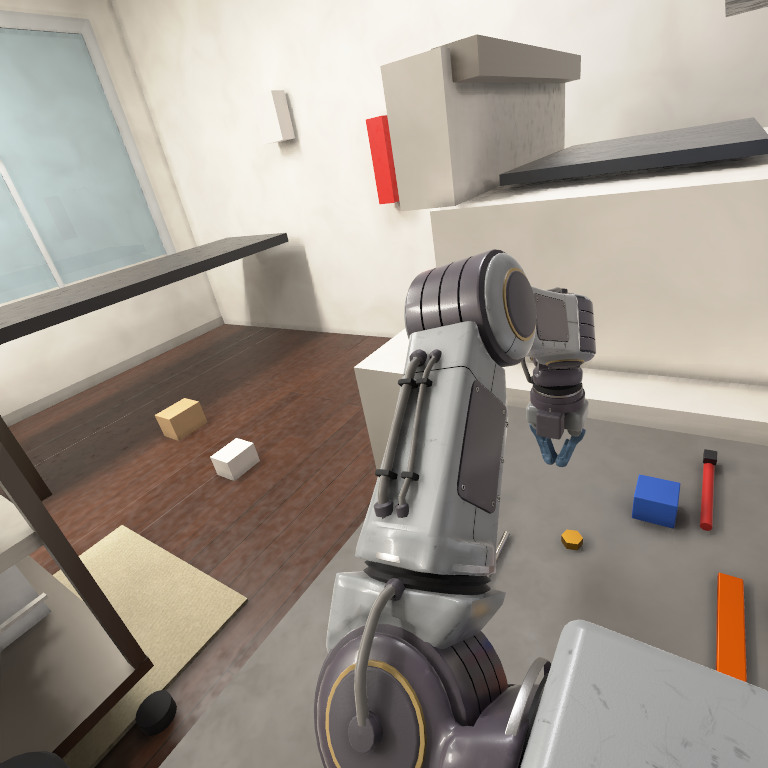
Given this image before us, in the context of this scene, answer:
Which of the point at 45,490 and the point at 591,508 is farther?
the point at 45,490

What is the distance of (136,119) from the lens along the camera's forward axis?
12.818 ft

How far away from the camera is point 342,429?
2.580 m

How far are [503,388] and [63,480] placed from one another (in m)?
3.049

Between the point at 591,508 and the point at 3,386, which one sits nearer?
the point at 591,508

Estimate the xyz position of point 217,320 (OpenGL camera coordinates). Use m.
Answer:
(-1.788, 0.682, -4.822)

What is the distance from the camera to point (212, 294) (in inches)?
186.53

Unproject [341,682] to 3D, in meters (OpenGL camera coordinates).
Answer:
(-0.022, -0.157, -0.237)

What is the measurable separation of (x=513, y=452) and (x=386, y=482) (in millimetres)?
723

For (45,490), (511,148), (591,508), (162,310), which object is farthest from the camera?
(162,310)

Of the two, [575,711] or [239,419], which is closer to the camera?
[575,711]

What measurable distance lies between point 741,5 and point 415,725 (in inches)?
74.68

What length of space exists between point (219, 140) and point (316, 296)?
1.478 m

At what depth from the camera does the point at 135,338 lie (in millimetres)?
4135

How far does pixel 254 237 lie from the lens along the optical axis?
3657 mm

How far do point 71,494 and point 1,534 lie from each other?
172.6cm

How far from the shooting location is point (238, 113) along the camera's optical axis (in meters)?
3.476

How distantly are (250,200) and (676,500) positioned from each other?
12.899ft

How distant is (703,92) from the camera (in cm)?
203.0

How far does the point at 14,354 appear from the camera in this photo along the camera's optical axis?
11.171 feet

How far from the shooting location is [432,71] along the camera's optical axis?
1.075 metres

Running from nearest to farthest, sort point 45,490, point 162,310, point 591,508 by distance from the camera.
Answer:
point 591,508
point 45,490
point 162,310

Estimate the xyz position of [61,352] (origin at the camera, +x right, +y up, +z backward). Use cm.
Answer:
(-262.8, 25.7, -366.0)
